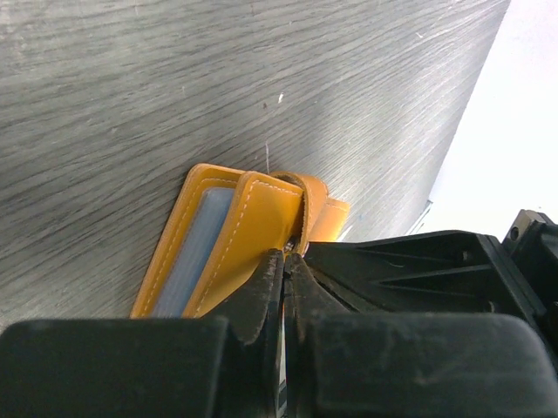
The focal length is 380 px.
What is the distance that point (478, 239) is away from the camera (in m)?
0.16

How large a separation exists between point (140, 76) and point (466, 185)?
53.4 centimetres

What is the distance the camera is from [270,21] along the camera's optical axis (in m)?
0.12

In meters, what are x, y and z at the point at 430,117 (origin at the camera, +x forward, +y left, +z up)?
(0.332, -0.135, 0.082)

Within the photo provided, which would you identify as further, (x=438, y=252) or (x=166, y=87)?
(x=438, y=252)

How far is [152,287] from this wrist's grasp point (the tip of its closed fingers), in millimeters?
50

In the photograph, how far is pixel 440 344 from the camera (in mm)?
32

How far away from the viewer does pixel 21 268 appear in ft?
0.29

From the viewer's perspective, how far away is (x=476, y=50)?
1.169 feet

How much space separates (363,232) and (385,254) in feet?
0.56

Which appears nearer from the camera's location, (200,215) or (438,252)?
(200,215)

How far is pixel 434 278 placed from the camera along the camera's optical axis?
0.487ft

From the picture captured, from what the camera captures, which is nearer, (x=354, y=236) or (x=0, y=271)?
(x=0, y=271)

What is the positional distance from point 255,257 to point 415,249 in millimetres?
76

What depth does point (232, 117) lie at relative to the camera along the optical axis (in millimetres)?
124

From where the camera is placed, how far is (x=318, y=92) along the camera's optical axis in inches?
6.32

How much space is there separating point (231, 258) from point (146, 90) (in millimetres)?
56

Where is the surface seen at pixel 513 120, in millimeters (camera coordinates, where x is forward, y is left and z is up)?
(449, -285, 108)

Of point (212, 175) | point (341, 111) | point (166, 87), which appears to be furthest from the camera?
point (341, 111)

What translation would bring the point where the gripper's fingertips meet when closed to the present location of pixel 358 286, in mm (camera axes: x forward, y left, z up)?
(2, -31, -13)

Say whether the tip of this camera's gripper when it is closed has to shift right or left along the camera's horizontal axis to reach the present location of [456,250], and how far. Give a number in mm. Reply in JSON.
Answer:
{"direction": "right", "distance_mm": 77}

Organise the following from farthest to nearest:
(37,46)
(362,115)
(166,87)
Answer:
(362,115)
(166,87)
(37,46)

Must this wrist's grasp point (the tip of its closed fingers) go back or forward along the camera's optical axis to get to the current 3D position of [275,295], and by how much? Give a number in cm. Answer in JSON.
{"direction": "back", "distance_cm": 5.1}

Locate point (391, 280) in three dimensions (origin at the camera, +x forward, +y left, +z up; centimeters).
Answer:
(15.1, -4.6, -2.9)

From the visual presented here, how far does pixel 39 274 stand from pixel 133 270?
30 mm

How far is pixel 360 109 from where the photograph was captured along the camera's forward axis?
20.3cm

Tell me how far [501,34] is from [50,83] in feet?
1.55
